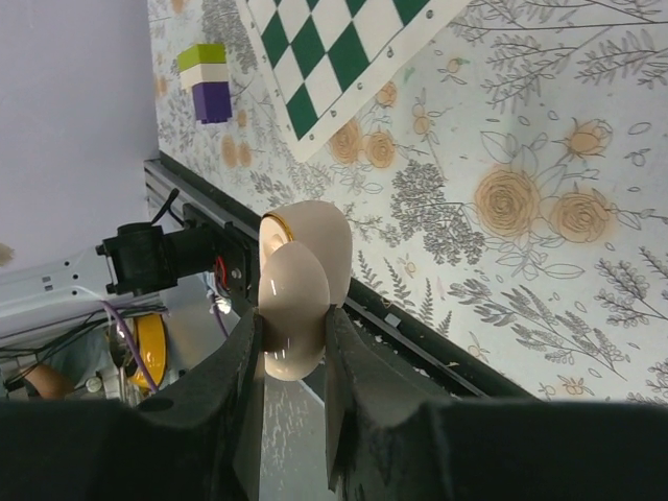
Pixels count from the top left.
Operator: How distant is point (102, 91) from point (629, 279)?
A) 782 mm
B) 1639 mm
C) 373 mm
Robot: A) 782 mm
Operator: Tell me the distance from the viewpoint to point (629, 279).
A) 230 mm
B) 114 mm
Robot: A) 230 mm
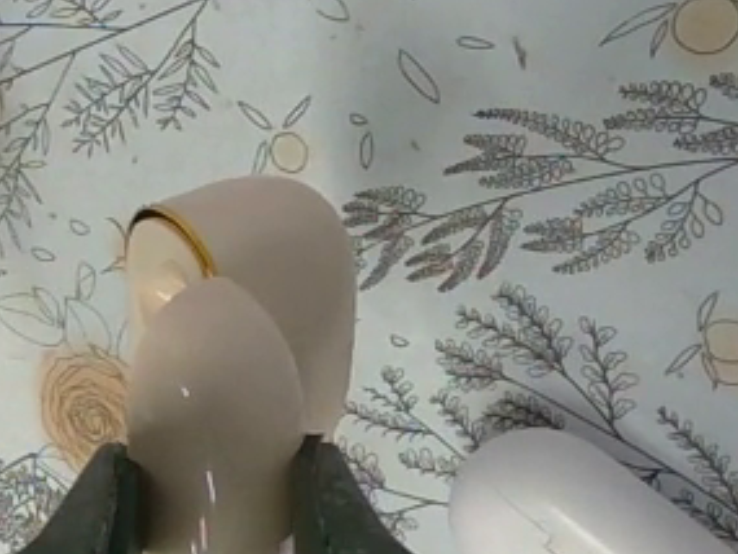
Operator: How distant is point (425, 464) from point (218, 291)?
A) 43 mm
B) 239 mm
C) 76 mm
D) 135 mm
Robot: D) 135 mm
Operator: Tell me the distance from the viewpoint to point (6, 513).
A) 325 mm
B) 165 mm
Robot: A) 325 mm
